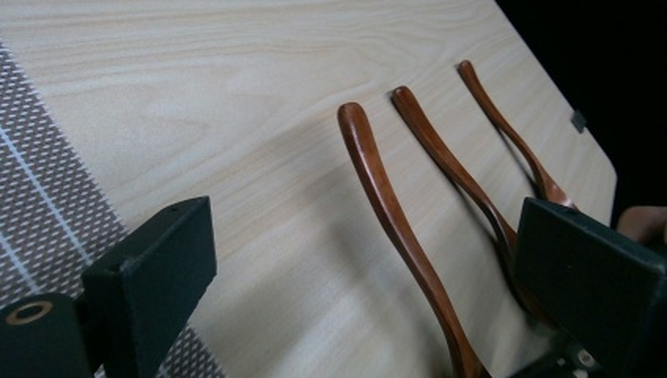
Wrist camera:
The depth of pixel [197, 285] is 81 mm.
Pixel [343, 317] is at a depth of 136 mm.
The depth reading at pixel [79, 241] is 99 mm.
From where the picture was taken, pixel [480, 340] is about 172 mm away.
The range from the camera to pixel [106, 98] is 120 mm.
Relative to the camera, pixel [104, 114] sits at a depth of 118 mm.
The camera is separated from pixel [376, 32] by 241 mm.
